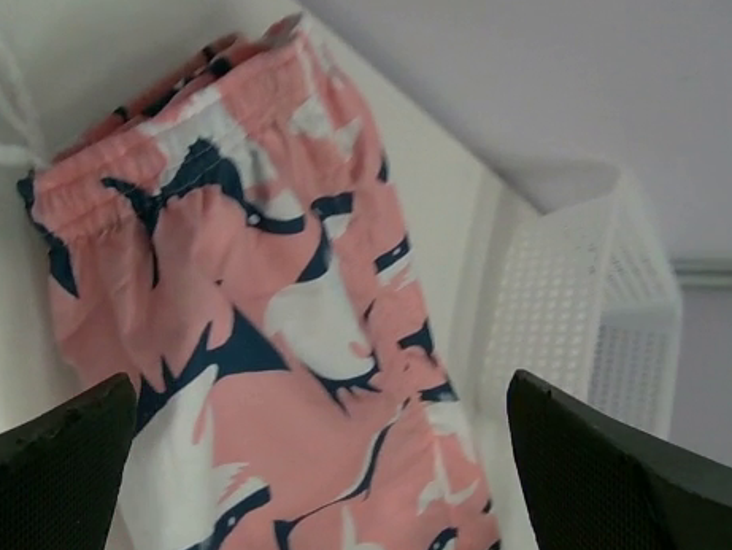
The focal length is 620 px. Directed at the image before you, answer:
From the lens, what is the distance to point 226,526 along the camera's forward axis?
0.838 feet

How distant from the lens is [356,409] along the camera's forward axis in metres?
0.328

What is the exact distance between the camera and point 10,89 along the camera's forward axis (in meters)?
0.226

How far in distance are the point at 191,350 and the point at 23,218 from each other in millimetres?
88

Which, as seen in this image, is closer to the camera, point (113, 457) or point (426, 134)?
point (113, 457)

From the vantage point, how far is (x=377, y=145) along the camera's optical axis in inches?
12.21

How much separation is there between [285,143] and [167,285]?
0.089m

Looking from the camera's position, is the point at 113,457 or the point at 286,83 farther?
the point at 286,83

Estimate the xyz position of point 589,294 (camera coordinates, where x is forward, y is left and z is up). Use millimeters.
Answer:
(518, -179, -16)

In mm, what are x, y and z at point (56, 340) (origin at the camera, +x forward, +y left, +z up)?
(230, 119, -25)

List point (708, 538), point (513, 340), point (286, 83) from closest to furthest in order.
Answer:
point (708, 538) → point (286, 83) → point (513, 340)

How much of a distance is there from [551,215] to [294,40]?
383 mm

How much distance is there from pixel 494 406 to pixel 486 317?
0.263ft

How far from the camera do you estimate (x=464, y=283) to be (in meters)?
0.538

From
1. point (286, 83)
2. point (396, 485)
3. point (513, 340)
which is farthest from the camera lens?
point (513, 340)

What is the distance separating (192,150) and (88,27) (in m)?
0.079

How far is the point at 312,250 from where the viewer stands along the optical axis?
27.9 centimetres

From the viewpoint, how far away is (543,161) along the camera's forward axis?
545 mm

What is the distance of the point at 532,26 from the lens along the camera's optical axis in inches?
13.96

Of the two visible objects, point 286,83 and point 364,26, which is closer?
point 286,83

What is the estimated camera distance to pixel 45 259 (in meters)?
0.237

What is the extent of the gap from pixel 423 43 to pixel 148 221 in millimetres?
240

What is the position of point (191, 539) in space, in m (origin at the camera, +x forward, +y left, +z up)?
(0.227, 0.066, -0.100)
